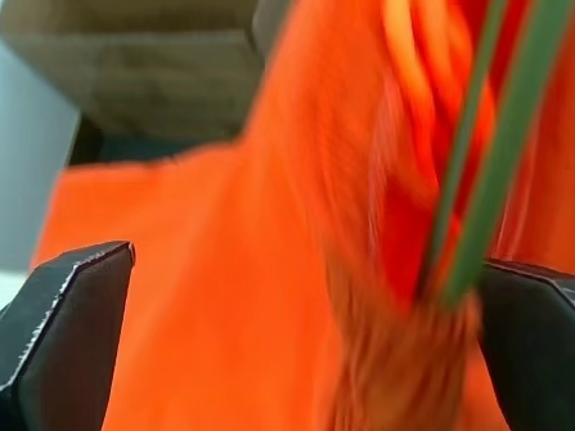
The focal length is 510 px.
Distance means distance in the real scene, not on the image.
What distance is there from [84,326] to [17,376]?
0.02 meters

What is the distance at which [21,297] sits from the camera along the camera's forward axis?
0.07 metres

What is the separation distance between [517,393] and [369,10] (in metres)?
0.07

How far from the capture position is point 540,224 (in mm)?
100

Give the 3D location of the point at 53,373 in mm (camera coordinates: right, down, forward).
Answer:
(-30, 20, 62)

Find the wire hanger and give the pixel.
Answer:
[515,120]

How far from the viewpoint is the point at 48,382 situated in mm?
61

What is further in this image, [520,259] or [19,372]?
[520,259]

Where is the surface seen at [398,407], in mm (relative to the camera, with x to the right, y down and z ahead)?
(20, 35, 92)

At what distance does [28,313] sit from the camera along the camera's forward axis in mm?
65

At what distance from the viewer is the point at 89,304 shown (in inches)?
2.97

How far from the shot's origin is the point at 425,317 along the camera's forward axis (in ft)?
0.28

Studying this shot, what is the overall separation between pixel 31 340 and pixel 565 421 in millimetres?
75

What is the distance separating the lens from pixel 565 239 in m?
0.10

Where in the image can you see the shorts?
(241, 246)

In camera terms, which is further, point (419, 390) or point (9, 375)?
point (419, 390)

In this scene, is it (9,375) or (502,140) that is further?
(502,140)

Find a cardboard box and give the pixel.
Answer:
[164,39]

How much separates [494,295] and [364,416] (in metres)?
0.03

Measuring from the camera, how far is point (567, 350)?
7.4cm
